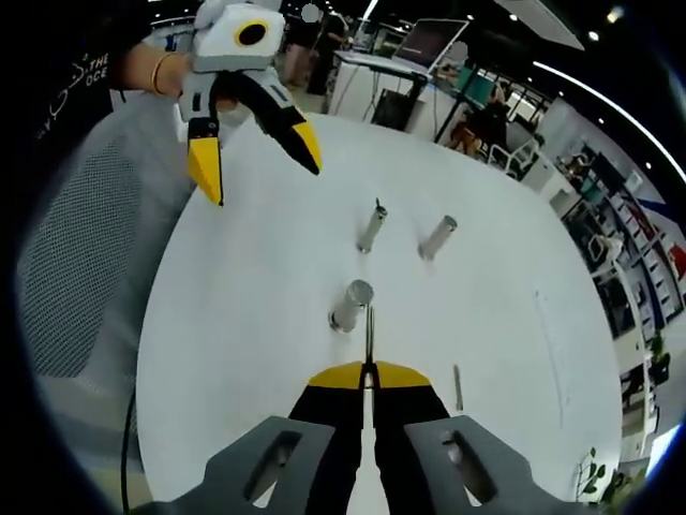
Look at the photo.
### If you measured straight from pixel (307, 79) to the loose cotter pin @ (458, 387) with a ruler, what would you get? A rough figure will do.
170 inches

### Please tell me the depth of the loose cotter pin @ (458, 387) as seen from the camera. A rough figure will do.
8 inches

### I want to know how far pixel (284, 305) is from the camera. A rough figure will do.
8 inches

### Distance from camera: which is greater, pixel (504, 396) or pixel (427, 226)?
pixel (427, 226)

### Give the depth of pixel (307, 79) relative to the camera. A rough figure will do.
113 inches

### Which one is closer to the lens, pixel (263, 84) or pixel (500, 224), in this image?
pixel (263, 84)

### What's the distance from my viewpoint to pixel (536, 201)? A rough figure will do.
26 inches

